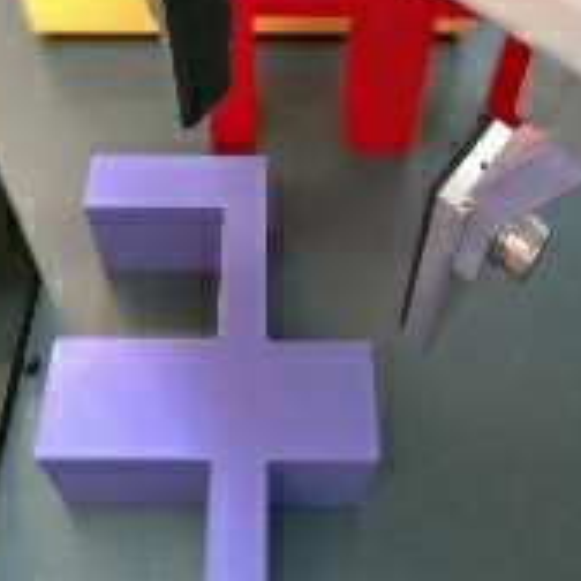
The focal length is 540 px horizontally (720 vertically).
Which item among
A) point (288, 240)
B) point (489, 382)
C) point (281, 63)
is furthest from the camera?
point (281, 63)

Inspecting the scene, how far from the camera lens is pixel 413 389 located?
0.200m

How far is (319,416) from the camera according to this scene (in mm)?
161

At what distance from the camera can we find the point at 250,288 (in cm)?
18.1

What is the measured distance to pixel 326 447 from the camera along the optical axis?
0.157 metres

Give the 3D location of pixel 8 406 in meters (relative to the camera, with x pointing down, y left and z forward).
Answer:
(0.031, 0.100, 0.186)

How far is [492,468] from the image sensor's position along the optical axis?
188 millimetres

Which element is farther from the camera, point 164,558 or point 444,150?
point 444,150

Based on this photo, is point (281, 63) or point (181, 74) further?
point (281, 63)

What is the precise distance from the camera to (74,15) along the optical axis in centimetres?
27.6

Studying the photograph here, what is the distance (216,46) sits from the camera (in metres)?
0.159

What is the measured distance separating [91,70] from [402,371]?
0.193 m

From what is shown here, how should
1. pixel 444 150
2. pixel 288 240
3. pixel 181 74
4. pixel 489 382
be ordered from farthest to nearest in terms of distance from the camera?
1. pixel 444 150
2. pixel 288 240
3. pixel 489 382
4. pixel 181 74

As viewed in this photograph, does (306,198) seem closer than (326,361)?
No

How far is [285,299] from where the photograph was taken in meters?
0.216

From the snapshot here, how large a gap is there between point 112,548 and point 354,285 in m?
0.116

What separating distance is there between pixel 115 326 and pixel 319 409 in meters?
0.090

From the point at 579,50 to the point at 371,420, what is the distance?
0.361ft

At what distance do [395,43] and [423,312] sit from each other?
119mm

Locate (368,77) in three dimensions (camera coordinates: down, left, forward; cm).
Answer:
(-6.7, -3.3, 23.0)

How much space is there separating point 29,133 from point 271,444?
0.177 metres

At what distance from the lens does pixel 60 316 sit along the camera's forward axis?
20.8 centimetres

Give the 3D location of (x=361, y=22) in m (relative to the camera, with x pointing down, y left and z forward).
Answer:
(-0.079, -0.028, 0.215)
